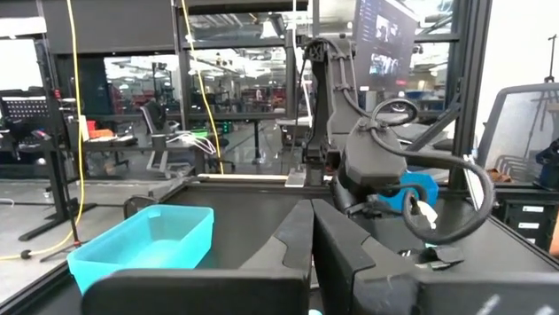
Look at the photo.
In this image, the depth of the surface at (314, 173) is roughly 0.76 m.
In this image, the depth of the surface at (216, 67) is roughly 3.61 m.
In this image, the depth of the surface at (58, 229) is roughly 2.53 m.
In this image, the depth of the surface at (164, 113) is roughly 3.46 m.
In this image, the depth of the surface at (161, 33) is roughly 3.42 m.
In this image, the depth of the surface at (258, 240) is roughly 0.51 m.
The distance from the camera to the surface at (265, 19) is 3.40 m.
